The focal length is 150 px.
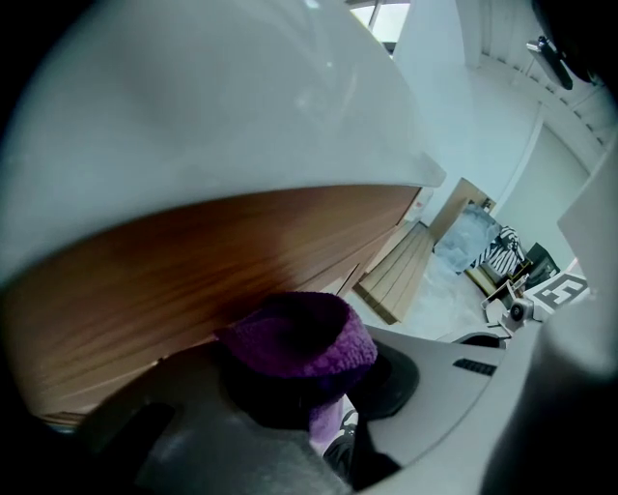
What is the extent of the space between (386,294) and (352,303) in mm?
222

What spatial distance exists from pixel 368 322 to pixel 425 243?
1366 millimetres

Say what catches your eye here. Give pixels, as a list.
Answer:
- wood panel (175, 281)

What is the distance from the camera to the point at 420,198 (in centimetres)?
144.8

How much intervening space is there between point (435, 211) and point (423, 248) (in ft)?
3.202

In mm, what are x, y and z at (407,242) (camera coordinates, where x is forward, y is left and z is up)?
(1405, -985, 63)

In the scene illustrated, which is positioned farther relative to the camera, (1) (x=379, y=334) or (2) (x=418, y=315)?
(2) (x=418, y=315)

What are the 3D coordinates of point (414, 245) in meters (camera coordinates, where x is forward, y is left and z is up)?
(1.415, -1.081, 0.033)

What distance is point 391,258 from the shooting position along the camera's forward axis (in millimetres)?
1114

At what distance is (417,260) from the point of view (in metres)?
1.224

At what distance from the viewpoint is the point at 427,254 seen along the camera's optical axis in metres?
1.365

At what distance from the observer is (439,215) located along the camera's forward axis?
1.798m

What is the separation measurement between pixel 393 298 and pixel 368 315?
0.195 m

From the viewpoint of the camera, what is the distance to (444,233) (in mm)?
1508

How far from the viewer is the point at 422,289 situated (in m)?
1.121

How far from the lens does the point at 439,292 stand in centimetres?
115.4
